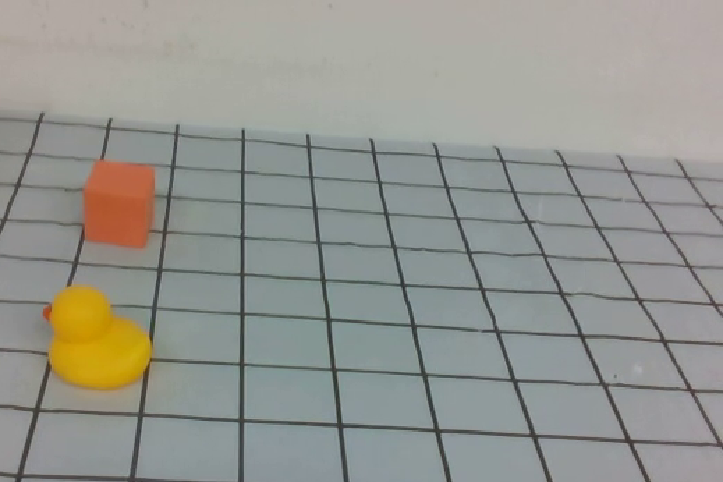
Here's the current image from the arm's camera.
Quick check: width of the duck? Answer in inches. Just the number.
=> 2.0
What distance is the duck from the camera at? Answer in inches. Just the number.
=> 15.2
